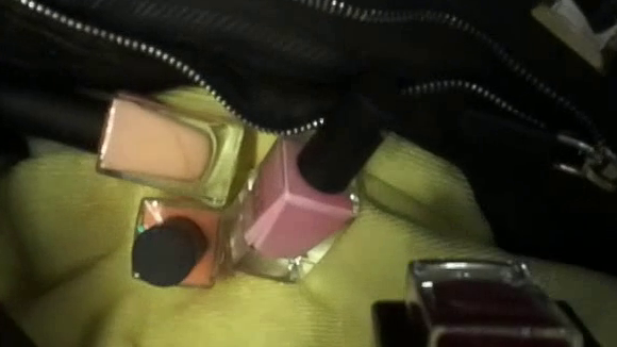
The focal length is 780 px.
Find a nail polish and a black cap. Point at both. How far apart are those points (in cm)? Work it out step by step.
Nail polish: pixel (164, 149), depth ≈ 24.7 cm
Black cap: pixel (173, 242), depth ≈ 22.6 cm
Gap across the image ≈ 3.0 cm
Depth gap = 24.7 - 22.6 = 2.1 cm
Distance = √(gap across the image² + depth gap²) = √(3.0² + 2.1²) = 3.7 cm
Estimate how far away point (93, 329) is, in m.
0.271
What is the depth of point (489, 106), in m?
0.231
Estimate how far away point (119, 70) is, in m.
0.235
